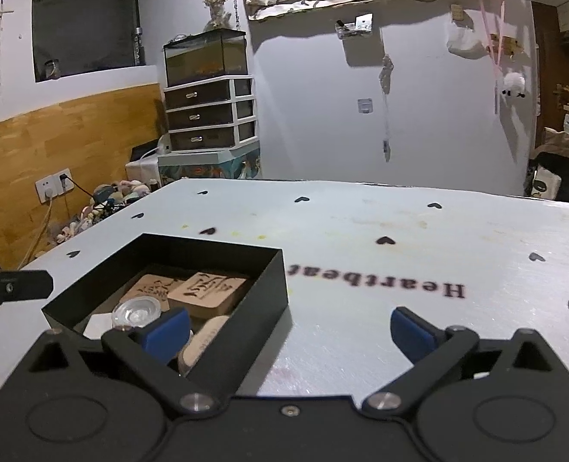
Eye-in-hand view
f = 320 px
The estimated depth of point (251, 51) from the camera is 47.3 in.
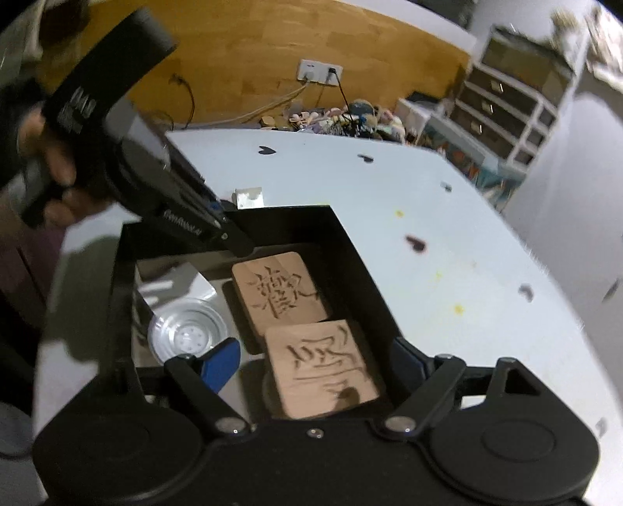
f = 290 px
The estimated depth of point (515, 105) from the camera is 26.3 in.
